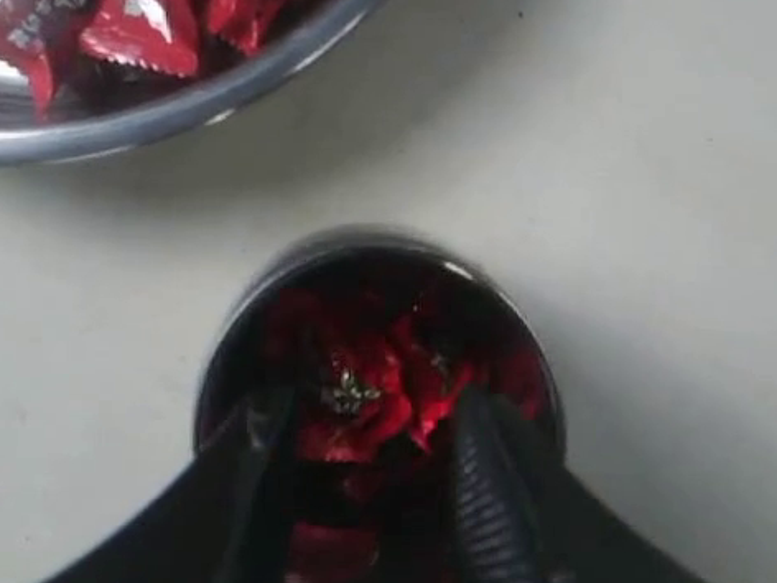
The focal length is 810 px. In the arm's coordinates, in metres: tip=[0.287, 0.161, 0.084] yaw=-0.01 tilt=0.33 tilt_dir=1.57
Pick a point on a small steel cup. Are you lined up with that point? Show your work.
Small steel cup: pixel (354, 251)
Going straight down, the gripper lands at: (376, 373)
Offset right in the picture ≈ -0.005 m
Offset up in the picture ≈ 0.027 m
Picture right, in the arm's axes = (cos(yaw), sin(yaw)) = (cos(-0.01), sin(-0.01)) = (1.000, -0.010)
Picture up, in the arm's axes = (-sin(yaw), cos(yaw)) = (0.010, 1.000)
Move = offset right * picture right + offset up * picture up = -0.005 * (1.000, -0.010) + 0.027 * (0.010, 1.000) = (-0.005, 0.027) m
New position = tip + move = (0.287, 0.161) + (-0.005, 0.027) = (0.282, 0.188) m
Distance to move = sqrt((-0.005)^2 + 0.027^2) = 0.027 m
Lined up (within 0.02 m)? 0.027 >= 0.02, so no
